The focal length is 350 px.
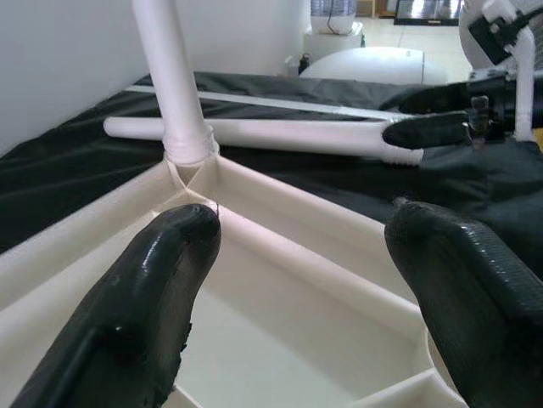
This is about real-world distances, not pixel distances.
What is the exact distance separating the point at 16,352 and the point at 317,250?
201mm

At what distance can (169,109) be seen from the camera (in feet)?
0.93

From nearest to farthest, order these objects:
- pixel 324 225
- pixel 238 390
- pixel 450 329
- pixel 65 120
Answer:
pixel 450 329
pixel 238 390
pixel 324 225
pixel 65 120

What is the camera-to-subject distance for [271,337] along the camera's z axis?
8.35 inches

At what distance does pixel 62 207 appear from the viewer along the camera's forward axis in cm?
32.3

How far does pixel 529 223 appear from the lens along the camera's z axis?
28.2 cm

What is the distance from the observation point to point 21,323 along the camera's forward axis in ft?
0.73

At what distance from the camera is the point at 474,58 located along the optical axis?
29.1 centimetres

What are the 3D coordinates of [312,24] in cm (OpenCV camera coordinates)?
(13.7, -64.7, 125.7)

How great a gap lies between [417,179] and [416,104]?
7.8 cm

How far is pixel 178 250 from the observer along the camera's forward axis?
73mm

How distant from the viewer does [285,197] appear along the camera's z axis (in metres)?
0.28

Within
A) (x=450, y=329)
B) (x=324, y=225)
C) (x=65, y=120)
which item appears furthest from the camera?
(x=65, y=120)

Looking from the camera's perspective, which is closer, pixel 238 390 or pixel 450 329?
pixel 450 329

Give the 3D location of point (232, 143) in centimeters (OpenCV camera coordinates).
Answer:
(-4.6, -6.4, 37.5)

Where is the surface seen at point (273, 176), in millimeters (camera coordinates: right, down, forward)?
(-1, -26, 345)

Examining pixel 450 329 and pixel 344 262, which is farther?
pixel 344 262

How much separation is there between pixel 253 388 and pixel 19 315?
16.2cm

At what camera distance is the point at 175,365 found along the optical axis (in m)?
0.07

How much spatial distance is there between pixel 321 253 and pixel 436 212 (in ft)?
0.56

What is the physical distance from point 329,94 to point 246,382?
0.42 m

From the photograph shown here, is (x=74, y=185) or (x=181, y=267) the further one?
(x=74, y=185)

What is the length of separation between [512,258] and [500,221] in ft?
0.87
